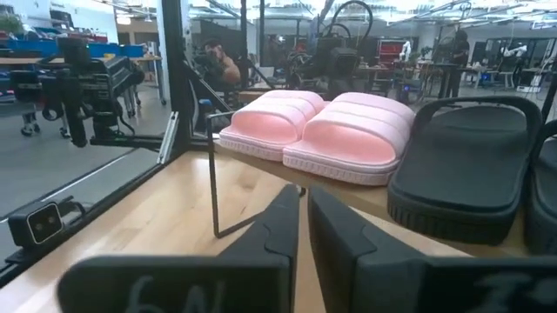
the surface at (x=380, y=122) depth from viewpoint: 250 millimetres
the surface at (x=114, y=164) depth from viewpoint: 667 millimetres
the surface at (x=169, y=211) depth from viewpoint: 474 millimetres
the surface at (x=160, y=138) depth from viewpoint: 812 millimetres
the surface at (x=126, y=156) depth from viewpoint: 729 millimetres
